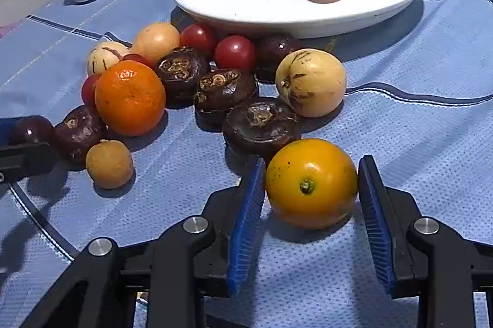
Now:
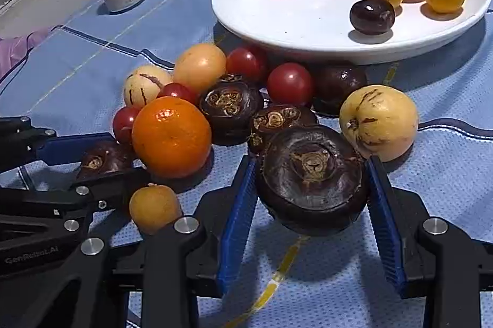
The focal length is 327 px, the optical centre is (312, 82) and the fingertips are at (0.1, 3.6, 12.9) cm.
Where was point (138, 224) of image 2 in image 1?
[94, 178]
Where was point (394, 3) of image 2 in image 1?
out of view
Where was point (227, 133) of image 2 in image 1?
[177, 95]
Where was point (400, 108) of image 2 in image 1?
[326, 65]
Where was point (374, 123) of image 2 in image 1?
[303, 77]
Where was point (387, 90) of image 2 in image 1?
[317, 51]
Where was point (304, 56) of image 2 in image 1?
[248, 29]
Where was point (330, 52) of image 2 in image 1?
[270, 23]
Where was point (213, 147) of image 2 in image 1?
[166, 110]
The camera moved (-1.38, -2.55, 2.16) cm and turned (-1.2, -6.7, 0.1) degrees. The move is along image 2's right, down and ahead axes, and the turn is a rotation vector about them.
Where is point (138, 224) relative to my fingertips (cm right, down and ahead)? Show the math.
Same point in image 1: (94, 178)
Lens distortion: too large to triangulate
Estimated depth ~ 13.5 cm
Right of the camera ~ -8.7 cm
Down from the camera ~ 7.1 cm
Offset = (right, down, depth) - fingertips = (-8.7, 7.1, 13.5) - (0.1, 3.6, 12.9) = (-8.8, 3.5, 0.6) cm
Between the fingers? no
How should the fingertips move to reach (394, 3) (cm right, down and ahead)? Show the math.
Same point in image 1: out of view, so can't triangulate
Estimated depth ~ 26.1 cm
Right of the camera ~ 6.8 cm
Down from the camera ~ -6.5 cm
Offset = (right, down, depth) - fingertips = (6.8, -6.5, 26.1) - (0.1, 3.6, 12.9) = (6.7, -10.1, 13.2) cm
Between the fingers? no
